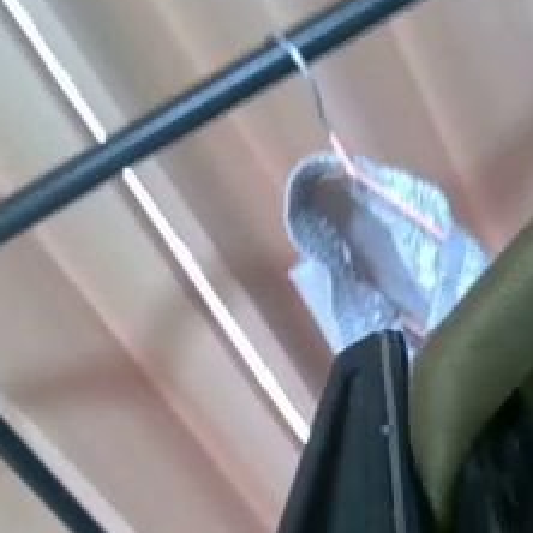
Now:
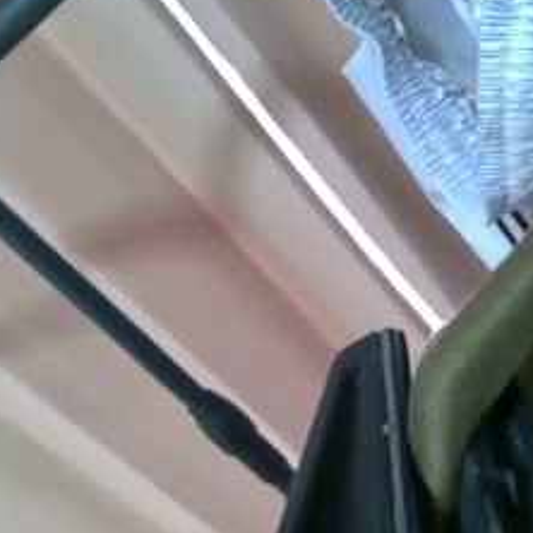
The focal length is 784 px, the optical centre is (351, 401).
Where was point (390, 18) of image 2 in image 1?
[339, 247]
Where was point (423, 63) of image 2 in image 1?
[365, 287]
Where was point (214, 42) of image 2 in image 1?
[171, 227]
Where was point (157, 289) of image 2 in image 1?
[81, 437]
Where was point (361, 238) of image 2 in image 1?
[285, 409]
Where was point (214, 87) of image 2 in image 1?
[165, 265]
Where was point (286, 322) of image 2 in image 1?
[204, 477]
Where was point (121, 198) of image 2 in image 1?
[58, 350]
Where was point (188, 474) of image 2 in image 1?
out of view
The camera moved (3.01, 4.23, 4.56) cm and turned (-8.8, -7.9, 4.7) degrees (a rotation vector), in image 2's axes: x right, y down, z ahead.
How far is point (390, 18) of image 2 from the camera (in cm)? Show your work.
Same point in image 1: (339, 247)
Lens distortion: too large to triangulate
Depth ≈ 45.4 cm
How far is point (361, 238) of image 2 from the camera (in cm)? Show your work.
Same point in image 1: (285, 409)
Lens distortion: small
Without the rotation = (285, 409) rotated by (8.8, 7.9, -4.7) degrees = (389, 289)
Shift in y = 289 - 238 = 51 px
Pixels from centre = 289 - 401 = -112 px
Depth = (focal length * move down - pixels from centre * move ahead) / shift = (784 * 4.23 - (-112) * 4.56) / 51 = (3316.32 - (-510.72)) / 51 = 3827.04 / 51 = 75.0 cm
